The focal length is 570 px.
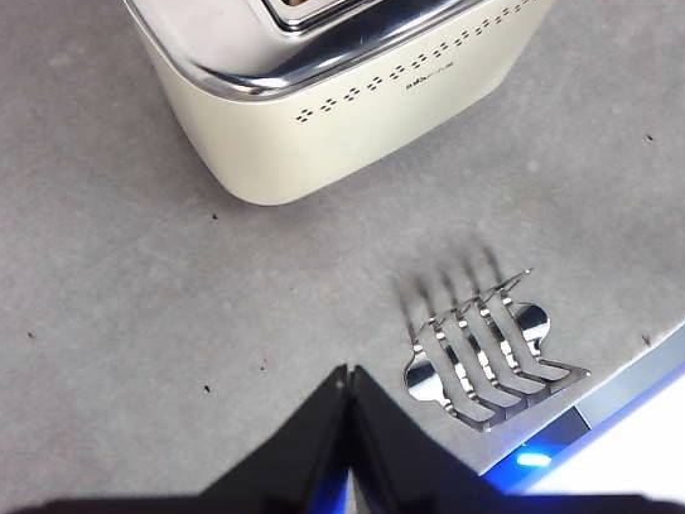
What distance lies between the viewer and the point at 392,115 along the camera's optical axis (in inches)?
13.71

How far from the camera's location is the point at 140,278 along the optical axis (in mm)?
409

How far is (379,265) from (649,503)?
36.9cm

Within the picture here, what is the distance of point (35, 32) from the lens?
445 mm

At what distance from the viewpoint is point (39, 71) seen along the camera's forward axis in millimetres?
438

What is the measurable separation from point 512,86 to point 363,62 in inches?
9.41

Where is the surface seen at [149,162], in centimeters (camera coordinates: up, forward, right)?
(7.0, 42.8, -14.3)

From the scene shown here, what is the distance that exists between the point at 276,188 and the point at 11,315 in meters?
0.203

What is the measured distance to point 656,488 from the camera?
0.410 m

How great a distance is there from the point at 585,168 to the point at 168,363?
34.8cm

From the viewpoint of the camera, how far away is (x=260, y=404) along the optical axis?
396 millimetres

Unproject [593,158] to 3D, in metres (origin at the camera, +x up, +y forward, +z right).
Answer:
(0.078, 0.456, 0.199)

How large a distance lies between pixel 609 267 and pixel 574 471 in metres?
0.154

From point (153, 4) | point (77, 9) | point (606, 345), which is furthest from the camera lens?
point (77, 9)

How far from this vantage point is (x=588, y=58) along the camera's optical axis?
476 mm

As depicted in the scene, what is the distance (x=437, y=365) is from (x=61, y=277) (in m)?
0.272

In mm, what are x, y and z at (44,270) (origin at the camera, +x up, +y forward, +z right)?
(-10, 405, -208)

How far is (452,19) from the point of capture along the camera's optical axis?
0.909 feet

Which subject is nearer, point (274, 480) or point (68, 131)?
point (274, 480)

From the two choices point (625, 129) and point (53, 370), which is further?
point (625, 129)

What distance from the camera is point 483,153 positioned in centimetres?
45.0

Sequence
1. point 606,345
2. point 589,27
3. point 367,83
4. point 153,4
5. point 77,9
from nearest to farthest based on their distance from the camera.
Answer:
point 153,4
point 367,83
point 606,345
point 77,9
point 589,27

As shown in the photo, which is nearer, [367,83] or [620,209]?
[367,83]
